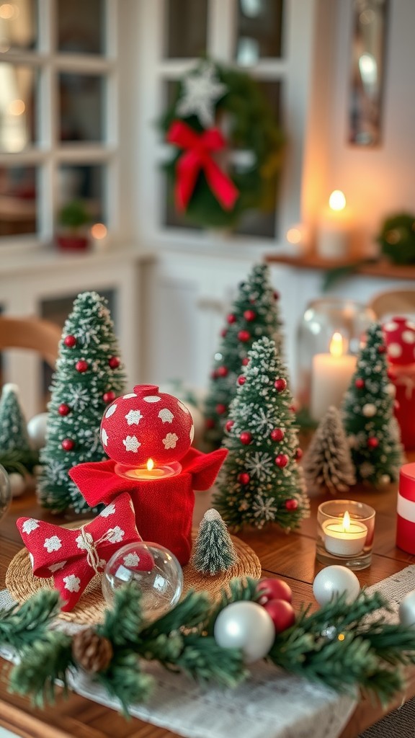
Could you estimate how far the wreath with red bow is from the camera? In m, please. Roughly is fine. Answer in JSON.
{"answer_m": 3.3}
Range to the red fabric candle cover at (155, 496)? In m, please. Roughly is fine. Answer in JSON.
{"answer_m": 1.5}
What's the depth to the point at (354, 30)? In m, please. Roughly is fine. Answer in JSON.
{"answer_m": 3.2}
